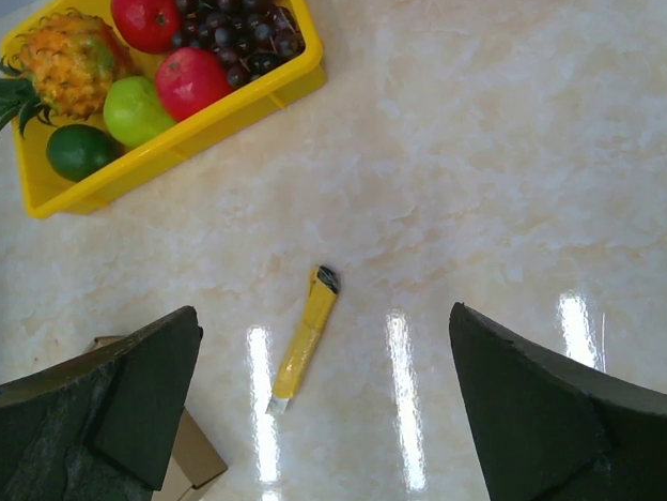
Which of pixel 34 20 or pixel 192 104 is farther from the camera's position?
pixel 34 20

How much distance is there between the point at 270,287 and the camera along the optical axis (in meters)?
0.418

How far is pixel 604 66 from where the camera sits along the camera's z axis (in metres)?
0.340

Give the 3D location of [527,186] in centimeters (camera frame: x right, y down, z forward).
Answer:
(16.2, -5.3, 34.9)

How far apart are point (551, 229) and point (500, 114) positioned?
0.109m

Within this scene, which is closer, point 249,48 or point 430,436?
point 430,436

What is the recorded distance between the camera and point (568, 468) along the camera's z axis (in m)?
0.076

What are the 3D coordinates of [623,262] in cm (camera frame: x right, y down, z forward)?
(22.4, 0.9, 31.8)

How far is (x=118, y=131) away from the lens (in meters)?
0.440

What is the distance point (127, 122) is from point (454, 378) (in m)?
0.404

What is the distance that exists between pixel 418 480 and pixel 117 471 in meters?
0.316

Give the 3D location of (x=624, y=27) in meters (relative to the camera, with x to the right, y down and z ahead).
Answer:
(0.238, -0.182, 0.339)

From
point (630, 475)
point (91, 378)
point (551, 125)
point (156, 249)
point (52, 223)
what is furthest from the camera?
point (52, 223)

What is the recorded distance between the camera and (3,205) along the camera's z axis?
1.877 ft

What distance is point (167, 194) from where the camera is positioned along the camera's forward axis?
1.565ft

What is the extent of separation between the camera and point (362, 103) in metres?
0.409

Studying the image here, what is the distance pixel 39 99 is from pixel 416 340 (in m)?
0.474

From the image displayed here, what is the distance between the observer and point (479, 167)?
1.195 ft

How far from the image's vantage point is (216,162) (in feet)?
1.507

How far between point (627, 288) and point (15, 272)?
0.686 meters

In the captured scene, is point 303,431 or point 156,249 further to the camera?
point 156,249

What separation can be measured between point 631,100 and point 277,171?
315 mm

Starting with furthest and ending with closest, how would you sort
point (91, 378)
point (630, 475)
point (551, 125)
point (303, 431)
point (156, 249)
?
point (156, 249) → point (303, 431) → point (551, 125) → point (91, 378) → point (630, 475)
